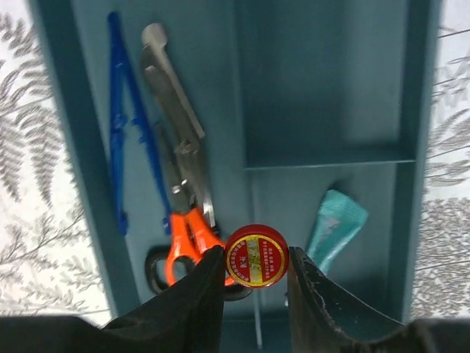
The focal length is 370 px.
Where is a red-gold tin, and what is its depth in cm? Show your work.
Location: (256, 248)
Endpoints: (257, 224), (257, 287)
Size in the image = 287 − 224 = 63 px
Actual size ≈ 2.4 cm
Distance = focal length × actual size ÷ size in the image = 370 × 2.4 ÷ 63 = 14.1 cm
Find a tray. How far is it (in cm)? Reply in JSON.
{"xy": [304, 72], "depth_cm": 17.0}
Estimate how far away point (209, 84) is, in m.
0.174
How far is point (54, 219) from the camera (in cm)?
20.8
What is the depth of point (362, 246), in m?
0.203
